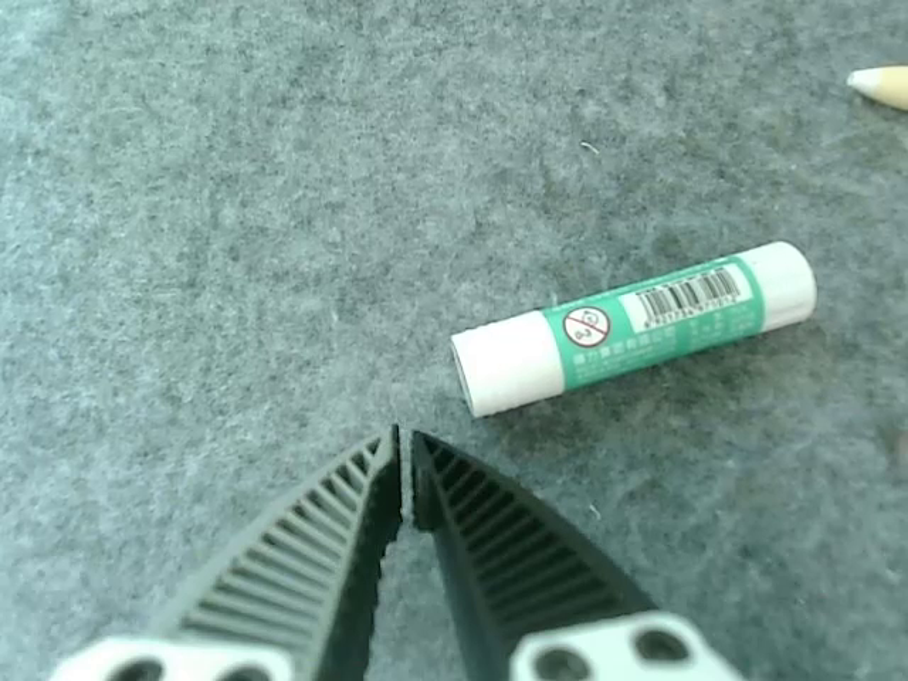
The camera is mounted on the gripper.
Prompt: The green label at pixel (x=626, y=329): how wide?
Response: 1.8cm.

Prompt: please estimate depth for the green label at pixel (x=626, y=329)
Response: 13.9cm.

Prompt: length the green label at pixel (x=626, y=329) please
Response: 4.6cm.

